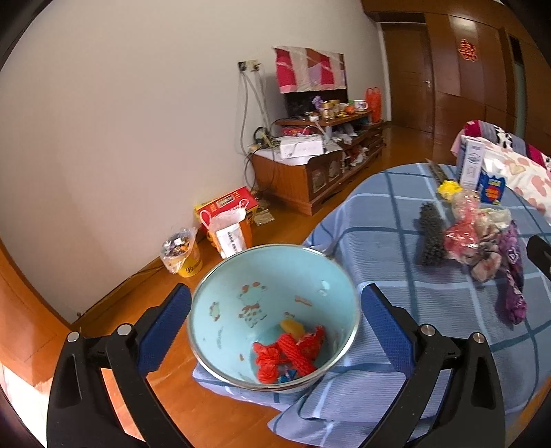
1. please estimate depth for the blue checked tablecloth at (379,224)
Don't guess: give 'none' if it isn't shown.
Around 0.3 m
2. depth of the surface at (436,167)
Around 0.4 m
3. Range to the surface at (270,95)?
Around 1.4 m
